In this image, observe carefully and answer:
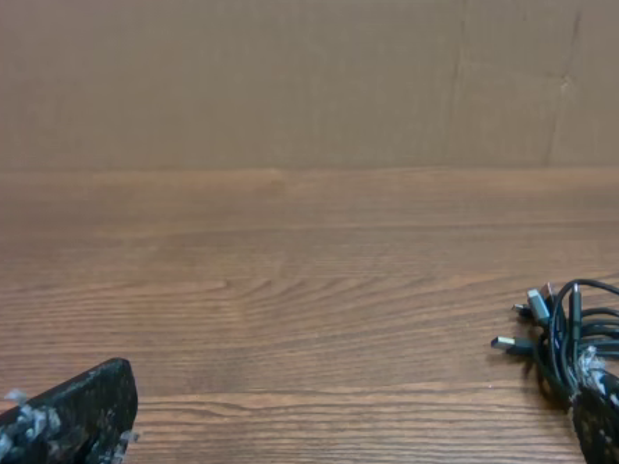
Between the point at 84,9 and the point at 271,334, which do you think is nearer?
the point at 271,334

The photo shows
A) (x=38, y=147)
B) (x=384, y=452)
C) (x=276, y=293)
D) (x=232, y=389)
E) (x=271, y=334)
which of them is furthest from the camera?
(x=38, y=147)

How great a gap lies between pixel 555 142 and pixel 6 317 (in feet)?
2.13

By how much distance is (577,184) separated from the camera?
1.809 ft

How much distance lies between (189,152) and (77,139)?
145 millimetres

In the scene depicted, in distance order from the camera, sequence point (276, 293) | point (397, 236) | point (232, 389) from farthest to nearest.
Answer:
point (397, 236)
point (276, 293)
point (232, 389)

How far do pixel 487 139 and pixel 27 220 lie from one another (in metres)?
0.57

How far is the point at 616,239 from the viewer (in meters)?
0.44

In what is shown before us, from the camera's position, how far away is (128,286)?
16.35 inches

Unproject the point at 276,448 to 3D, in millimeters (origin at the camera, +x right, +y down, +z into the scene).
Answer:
(-19, 127, 270)

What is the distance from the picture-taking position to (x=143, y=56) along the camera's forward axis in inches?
22.50

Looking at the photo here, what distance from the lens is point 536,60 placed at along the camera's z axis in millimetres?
544

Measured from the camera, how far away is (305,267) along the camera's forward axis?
1.395 ft

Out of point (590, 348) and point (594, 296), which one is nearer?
point (590, 348)

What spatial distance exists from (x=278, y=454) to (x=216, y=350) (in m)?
0.10

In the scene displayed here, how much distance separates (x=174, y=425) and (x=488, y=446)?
0.19 meters

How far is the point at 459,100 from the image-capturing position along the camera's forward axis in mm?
575

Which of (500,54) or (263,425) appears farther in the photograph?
(500,54)

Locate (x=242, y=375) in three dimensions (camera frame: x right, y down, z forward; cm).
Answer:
(-4.5, 9.9, 31.8)

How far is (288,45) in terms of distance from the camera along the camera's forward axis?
1.820 ft

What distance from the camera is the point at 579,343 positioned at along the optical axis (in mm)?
298

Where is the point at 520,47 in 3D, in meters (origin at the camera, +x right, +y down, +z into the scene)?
(0.266, -0.233, 0.537)

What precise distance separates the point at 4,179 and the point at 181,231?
0.983 feet
